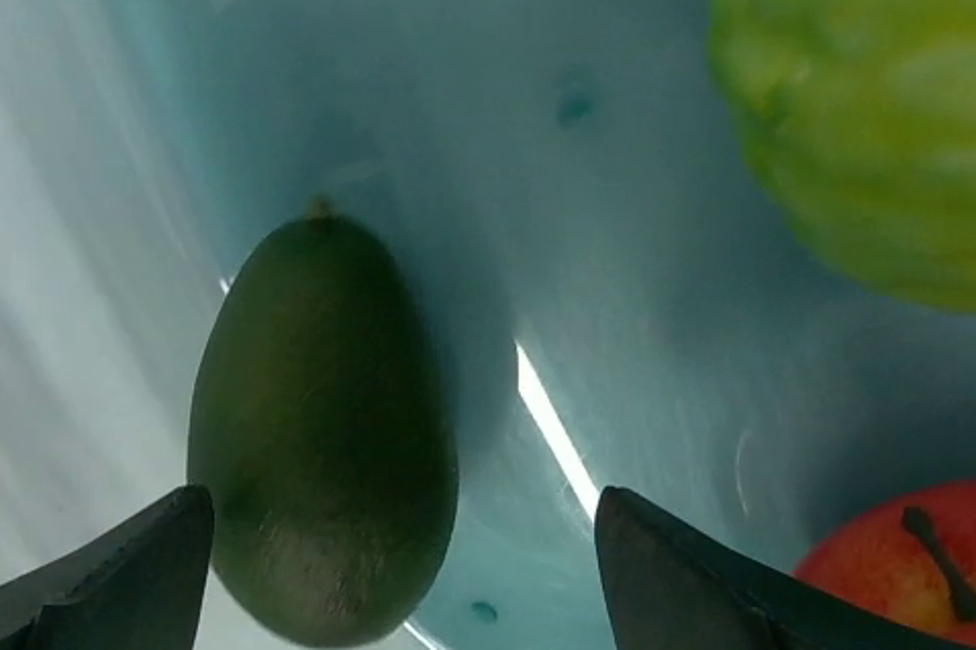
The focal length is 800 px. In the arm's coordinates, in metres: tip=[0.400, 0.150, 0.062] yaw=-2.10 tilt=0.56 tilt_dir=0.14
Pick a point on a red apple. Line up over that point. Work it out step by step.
Red apple: at (944, 579)
Going straight down, the gripper lands at: (412, 491)
Offset right in the image ≈ 0.092 m
Offset up in the image ≈ -0.002 m
Image right, in the arm's axes = (cos(yaw), sin(yaw)) = (cos(-2.10), sin(-2.10)) = (-0.505, -0.863)
Image up, in the arm's axes = (-sin(yaw), cos(yaw)) = (0.863, -0.505)
Move = offset right × image right + offset up × image up = 0.092 × (-0.505, -0.863) + (-0.002) × (0.863, -0.505) = (-0.048, -0.078) m
Target = tip + move = (0.400, 0.150) + (-0.048, -0.078) = (0.352, 0.072) m
Length of the move = √((-0.048)² + (-0.078)²) = 0.092 m
Lined up before moving (within 0.02 m)? 0.092 ≥ 0.02, so no
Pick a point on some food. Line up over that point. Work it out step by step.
Food: at (327, 456)
Going straight down, the gripper lands at: (412, 491)
Offset right in the image ≈ -0.014 m
Offset up in the image ≈ 0.009 m
Image right, in the arm's axes = (cos(yaw), sin(yaw)) = (cos(-2.10), sin(-2.10)) = (-0.505, -0.863)
Image up, in the arm's axes = (-sin(yaw), cos(yaw)) = (0.863, -0.505)
Move = offset right × image right + offset up × image up = -0.014 × (-0.505, -0.863) + 0.009 × (0.863, -0.505) = (0.015, 0.008) m
Target = tip + move = (0.400, 0.150) + (0.015, 0.008) = (0.415, 0.158) m
Length of the move = √(0.015² + 0.008²) = 0.017 m
Lined up before moving (within 0.02 m)? 0.017 < 0.02, so yes
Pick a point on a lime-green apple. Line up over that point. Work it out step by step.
Lime-green apple: at (903, 90)
Going straight down, the gripper lands at: (412, 491)
Offset right in the image ≈ 0.063 m
Offset up in the image ≈ 0.075 m
Image right, in the arm's axes = (cos(yaw), sin(yaw)) = (cos(-2.10), sin(-2.10)) = (-0.505, -0.863)
Image up, in the arm's axes = (-sin(yaw), cos(yaw)) = (0.863, -0.505)
Move = offset right × image right + offset up × image up = 0.063 × (-0.505, -0.863) + 0.075 × (0.863, -0.505) = (0.033, -0.092) m
Target = tip + move = (0.400, 0.150) + (0.033, -0.092) = (0.433, 0.058) m
Length of the move = √(0.033² + (-0.092)²) = 0.098 m
Lined up before moving (within 0.02 m)? 0.098 ≥ 0.02, so no
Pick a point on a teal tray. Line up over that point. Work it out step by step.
Teal tray: at (627, 213)
Going straight down, the gripper lands at: (412, 491)
Offset right in the image ≈ 0.030 m
Offset up in the image ≈ 0.046 m
Image right, in the arm's axes = (cos(yaw), sin(yaw)) = (cos(-2.10), sin(-2.10)) = (-0.505, -0.863)
Image up, in the arm's axes = (-sin(yaw), cos(yaw)) = (0.863, -0.505)
Move = offset right × image right + offset up × image up = 0.030 × (-0.505, -0.863) + 0.046 × (0.863, -0.505) = (0.025, -0.049) m
Target = tip + move = (0.400, 0.150) + (0.025, -0.049) = (0.425, 0.101) m
Length of the move = √(0.025² + (-0.049)²) = 0.055 m
Lined up before moving (within 0.02 m)? 0.055 ≥ 0.02, so no
